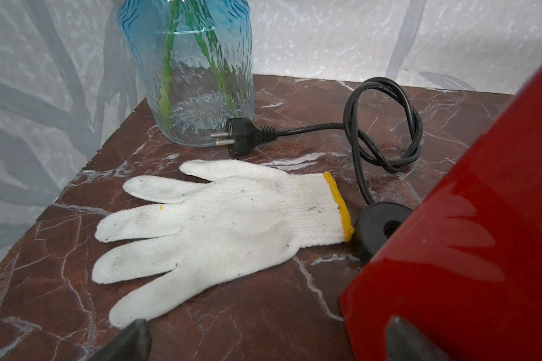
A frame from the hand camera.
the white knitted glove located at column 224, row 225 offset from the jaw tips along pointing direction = 10 cm
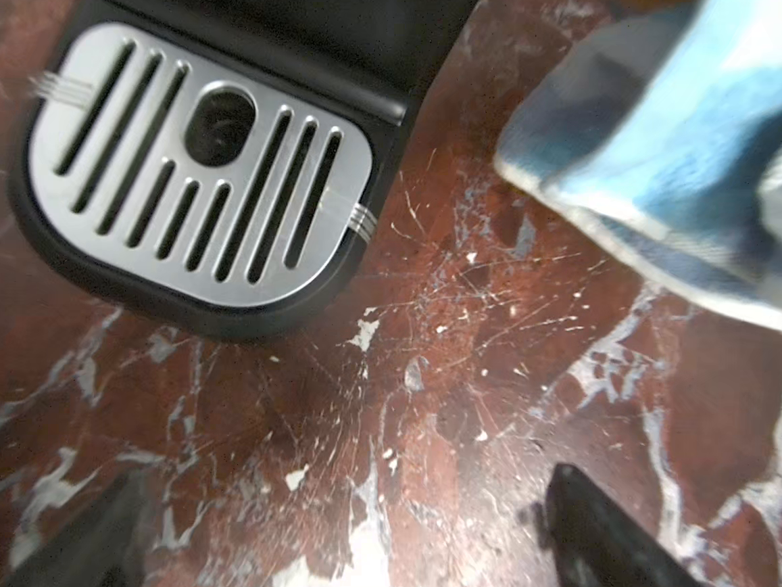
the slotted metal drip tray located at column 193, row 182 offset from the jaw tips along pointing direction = 7 cm
